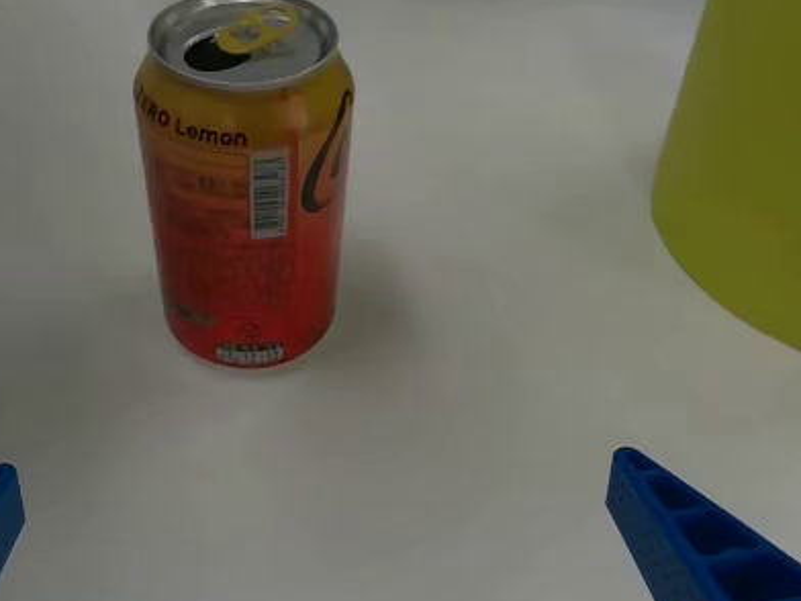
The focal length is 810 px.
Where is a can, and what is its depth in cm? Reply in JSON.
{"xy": [246, 180], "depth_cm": 22.7}
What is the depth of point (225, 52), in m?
0.224
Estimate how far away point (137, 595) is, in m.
0.232
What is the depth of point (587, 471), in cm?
27.2
